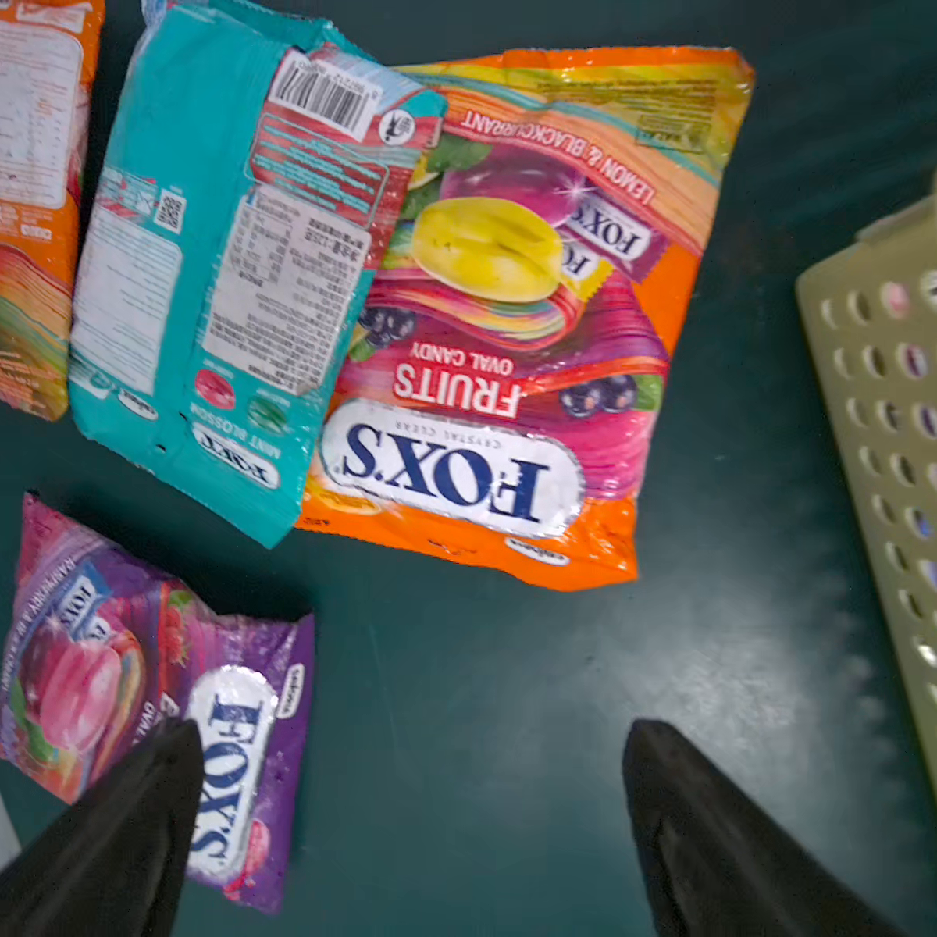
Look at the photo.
Query: I'm teleoperating. How do I nudge the gripper in its own frame to get to the teal bag at column 273, row 138? Roughly is fine. Don't use digits.
Result: Left five centimetres, up ten centimetres, forward fourteen centimetres
Query: How far forward of the tool tip is the purple bag at column 122, row 655, along the tool axis? Roughly is fine. Don't use digits.
Result: Ten centimetres
Query: need to line the fingers up with the purple bag at column 122, row 655, which way, left or right?
Result: Left
